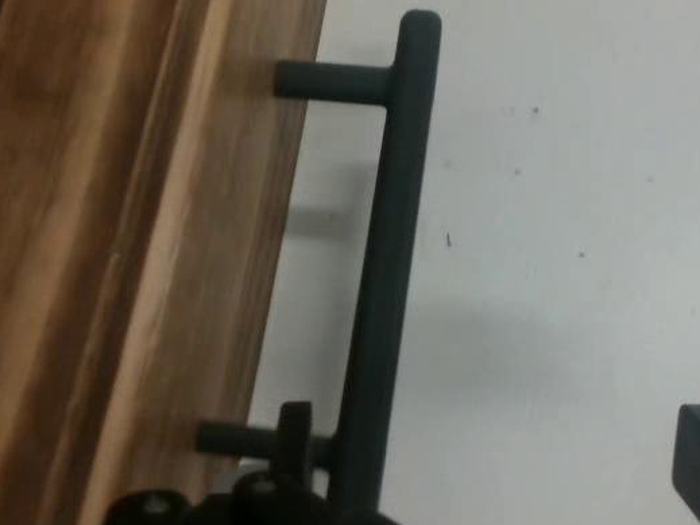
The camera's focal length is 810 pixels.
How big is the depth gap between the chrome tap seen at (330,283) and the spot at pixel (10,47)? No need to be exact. not in the image
Is the spot at pixel (236,109) more in the foreground than the spot at pixel (417,447)? yes
Does this frame include the handle? yes
The spot at pixel (530,495) closer than the spot at pixel (209,92)? no
